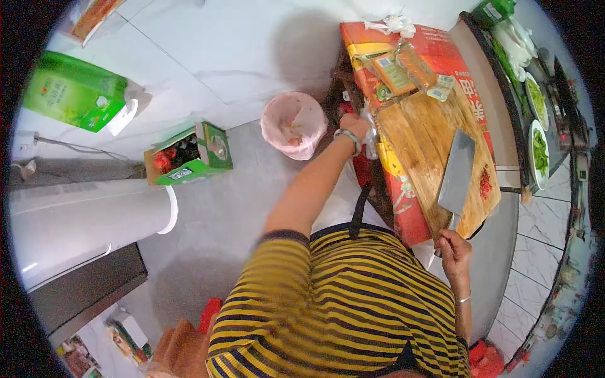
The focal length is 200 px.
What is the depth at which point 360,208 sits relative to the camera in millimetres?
499

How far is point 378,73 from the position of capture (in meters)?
0.34

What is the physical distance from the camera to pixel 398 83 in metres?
0.34

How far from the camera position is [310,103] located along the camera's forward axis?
2.514 feet

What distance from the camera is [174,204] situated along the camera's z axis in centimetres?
100.4

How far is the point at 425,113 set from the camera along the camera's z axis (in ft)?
1.16

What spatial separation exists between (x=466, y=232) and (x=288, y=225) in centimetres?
45.8

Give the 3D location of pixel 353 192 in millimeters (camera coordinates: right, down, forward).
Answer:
(129, 2, 554)

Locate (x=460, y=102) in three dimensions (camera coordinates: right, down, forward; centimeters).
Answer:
(38.8, -22.9, 34.5)

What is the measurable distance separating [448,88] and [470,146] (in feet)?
0.53

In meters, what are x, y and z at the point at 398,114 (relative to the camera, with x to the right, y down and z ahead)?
(0.190, -0.163, 0.356)

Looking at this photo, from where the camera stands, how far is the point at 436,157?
36.7cm

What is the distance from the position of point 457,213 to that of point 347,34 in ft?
1.68

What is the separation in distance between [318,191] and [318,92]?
569 mm

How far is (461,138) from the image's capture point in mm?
357

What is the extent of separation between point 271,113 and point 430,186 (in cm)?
72.5

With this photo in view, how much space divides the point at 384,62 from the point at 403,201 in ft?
1.05

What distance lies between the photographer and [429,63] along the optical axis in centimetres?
33.8
